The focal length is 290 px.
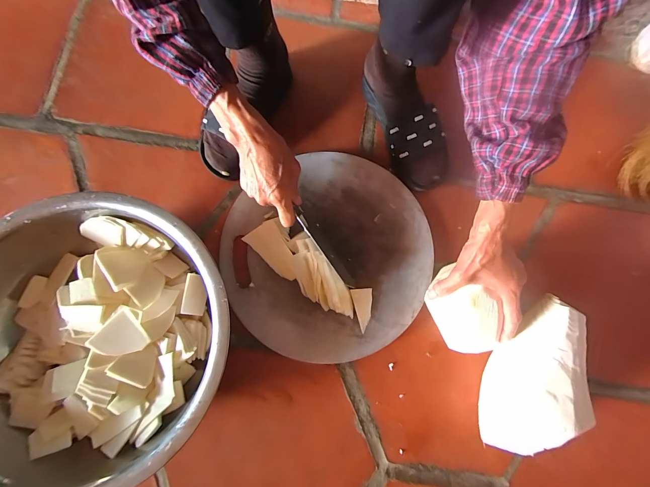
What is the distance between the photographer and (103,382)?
34.6 cm

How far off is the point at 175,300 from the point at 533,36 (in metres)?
0.462

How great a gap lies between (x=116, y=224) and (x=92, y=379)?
184 mm

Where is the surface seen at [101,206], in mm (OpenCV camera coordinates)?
(-277, -46, 366)

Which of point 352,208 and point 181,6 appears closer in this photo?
point 181,6

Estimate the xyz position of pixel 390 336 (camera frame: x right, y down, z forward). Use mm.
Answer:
(92, 131, 415)

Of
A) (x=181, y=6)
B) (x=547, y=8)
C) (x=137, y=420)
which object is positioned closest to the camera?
(x=547, y=8)

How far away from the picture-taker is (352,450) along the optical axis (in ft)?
1.272

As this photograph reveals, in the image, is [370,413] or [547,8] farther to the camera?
[370,413]

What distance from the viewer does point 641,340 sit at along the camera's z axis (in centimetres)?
42.5

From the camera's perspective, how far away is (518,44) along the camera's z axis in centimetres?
25.0

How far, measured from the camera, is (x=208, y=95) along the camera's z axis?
303 millimetres

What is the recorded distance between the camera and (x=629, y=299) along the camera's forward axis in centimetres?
43.7

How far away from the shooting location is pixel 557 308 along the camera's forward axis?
1.190 feet

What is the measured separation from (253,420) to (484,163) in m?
0.416

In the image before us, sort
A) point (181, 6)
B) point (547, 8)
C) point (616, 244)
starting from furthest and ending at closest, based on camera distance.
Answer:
point (616, 244), point (181, 6), point (547, 8)

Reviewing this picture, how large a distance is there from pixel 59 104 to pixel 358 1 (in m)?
0.533

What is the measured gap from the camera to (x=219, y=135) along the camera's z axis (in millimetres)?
436

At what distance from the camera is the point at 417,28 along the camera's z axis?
9.07 inches

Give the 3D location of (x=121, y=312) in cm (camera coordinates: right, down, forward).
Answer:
(-24.3, 8.2, 35.1)

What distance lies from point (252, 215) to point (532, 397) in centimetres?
42.8

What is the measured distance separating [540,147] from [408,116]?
0.635 ft

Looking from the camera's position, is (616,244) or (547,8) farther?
(616,244)
